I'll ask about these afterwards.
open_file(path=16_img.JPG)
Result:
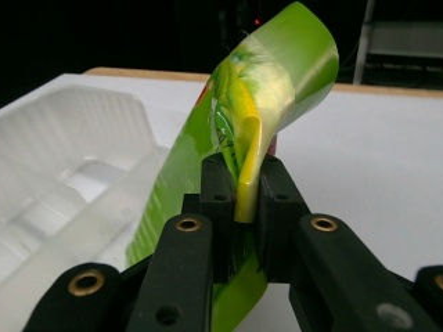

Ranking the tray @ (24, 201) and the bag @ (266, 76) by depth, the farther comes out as the tray.
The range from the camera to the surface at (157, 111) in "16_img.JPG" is 0.43 metres.
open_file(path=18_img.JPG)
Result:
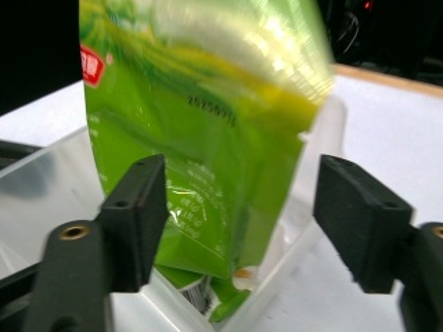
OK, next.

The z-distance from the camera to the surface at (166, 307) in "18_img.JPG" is 0.19 metres.
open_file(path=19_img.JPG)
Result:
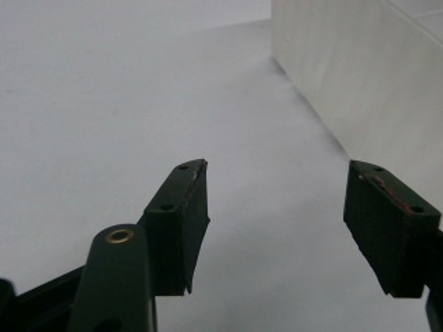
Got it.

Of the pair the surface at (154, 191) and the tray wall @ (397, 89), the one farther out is the surface at (154, 191).
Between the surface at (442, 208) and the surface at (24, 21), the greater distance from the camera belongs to the surface at (24, 21).
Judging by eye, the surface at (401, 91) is 0.12 metres from the camera.
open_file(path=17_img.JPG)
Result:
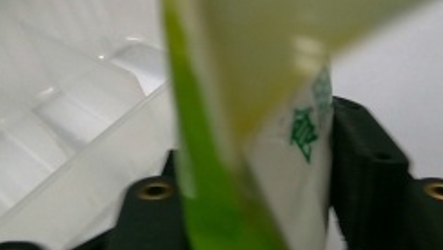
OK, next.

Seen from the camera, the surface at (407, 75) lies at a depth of 0.26 metres.
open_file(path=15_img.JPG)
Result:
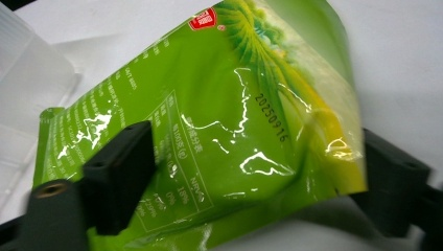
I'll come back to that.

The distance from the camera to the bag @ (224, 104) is 0.09 metres.
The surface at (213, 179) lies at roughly 0.08 metres from the camera.
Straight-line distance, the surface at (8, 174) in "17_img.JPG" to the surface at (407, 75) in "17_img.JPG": 0.27 metres.
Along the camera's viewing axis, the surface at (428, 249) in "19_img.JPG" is 0.07 metres out.
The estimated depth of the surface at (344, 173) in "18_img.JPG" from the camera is 0.09 metres.
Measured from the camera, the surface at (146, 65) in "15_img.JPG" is 0.12 metres away.
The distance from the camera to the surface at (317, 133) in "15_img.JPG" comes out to 0.08 metres.
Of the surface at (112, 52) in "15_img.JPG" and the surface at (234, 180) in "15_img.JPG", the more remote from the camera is the surface at (112, 52) in "15_img.JPG".
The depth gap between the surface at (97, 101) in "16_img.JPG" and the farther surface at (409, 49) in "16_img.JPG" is 1.05 metres.
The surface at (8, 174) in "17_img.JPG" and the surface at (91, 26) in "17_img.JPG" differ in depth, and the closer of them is the surface at (8, 174) in "17_img.JPG".
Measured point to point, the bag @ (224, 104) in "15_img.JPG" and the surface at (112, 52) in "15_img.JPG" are 0.19 metres apart.
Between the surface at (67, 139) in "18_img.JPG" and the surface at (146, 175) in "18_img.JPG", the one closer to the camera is the surface at (146, 175) in "18_img.JPG".
